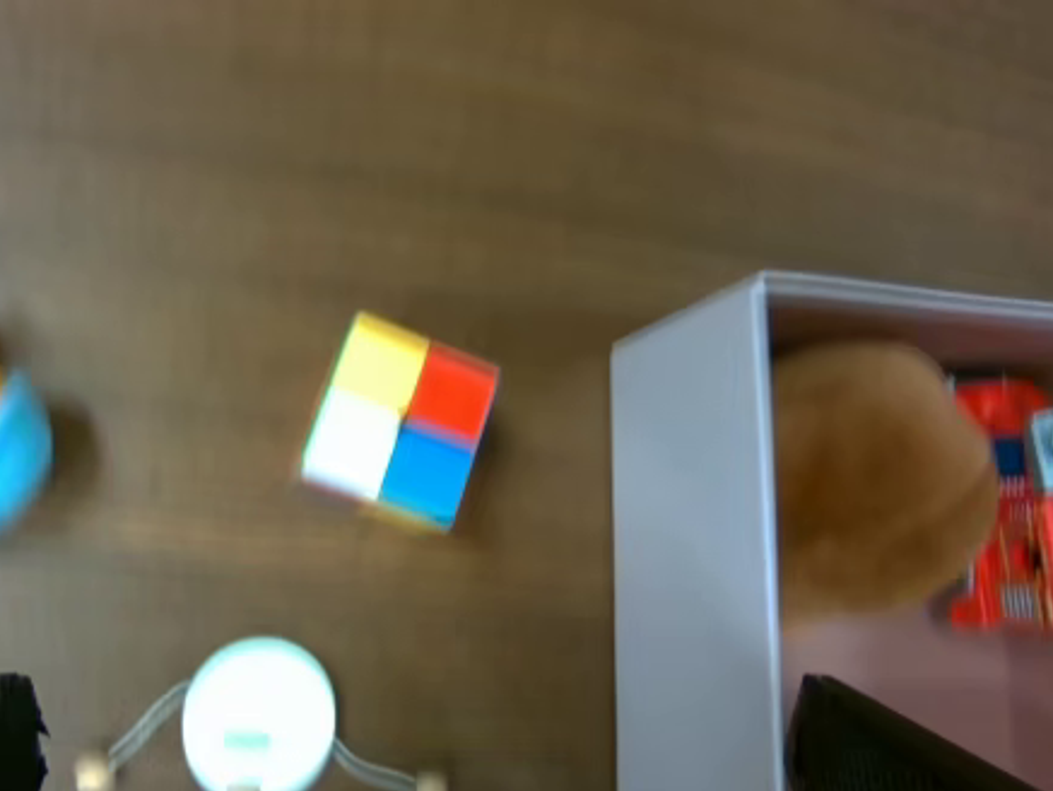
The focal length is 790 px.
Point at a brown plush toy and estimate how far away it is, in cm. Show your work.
Position in the image: (885, 469)
Opposite edges: (880, 340), (891, 605)
Apparent size = sqrt((891 - 880)^2 + (605 - 340)^2) = 265 px
Real size: about 8.7 cm
Depth = focal length * real size / apparent size = 790 * 8.7 / 265 = 25.9 cm
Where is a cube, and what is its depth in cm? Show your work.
Position in the image: (403, 413)
Opposite edges: (371, 506), (432, 343)
Apparent size = sqrt((432 - 371)^2 + (506 - 343)^2) = 174 px
Real size: about 5.4 cm
Depth = focal length * real size / apparent size = 790 * 5.4 / 174 = 24.5 cm
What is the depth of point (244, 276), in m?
0.285
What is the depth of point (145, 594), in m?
0.263
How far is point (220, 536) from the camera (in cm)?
27.1
